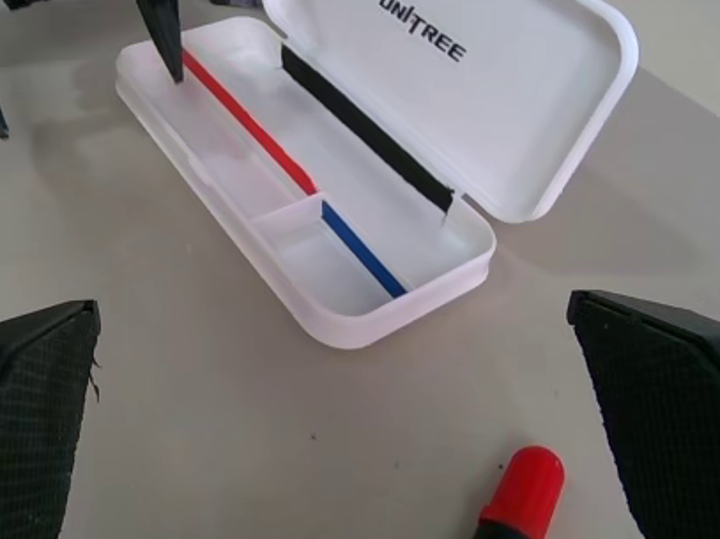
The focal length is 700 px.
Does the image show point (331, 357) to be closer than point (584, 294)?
No

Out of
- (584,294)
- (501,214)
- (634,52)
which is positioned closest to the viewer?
(584,294)

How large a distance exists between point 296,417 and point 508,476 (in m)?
0.072

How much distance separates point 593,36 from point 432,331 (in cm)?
12.1

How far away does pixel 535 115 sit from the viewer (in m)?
0.280

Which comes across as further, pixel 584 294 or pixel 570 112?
pixel 570 112

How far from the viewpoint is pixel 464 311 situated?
0.286 m

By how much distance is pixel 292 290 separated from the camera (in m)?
0.265

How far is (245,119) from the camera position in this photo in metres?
0.336

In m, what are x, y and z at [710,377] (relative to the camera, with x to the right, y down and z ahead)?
(0.035, 0.011, 0.074)

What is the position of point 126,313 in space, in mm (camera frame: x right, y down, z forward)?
(-90, 17, 264)

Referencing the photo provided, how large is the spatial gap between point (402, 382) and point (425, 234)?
73 millimetres

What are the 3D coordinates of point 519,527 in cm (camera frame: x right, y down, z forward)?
(4.6, 7.6, 21.1)

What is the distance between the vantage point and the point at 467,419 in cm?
25.4

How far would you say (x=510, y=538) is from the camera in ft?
0.685

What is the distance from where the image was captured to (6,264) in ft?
0.893

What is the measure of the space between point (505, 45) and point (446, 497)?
6.77 inches

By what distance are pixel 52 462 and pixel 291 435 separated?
16.5 centimetres

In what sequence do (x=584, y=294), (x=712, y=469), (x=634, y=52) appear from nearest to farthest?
(x=712, y=469), (x=584, y=294), (x=634, y=52)

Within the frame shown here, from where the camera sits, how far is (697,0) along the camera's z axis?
1.713 ft

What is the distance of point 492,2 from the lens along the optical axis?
279 millimetres

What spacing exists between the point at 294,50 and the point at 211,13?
0.303 ft

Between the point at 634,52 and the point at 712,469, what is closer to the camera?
the point at 712,469
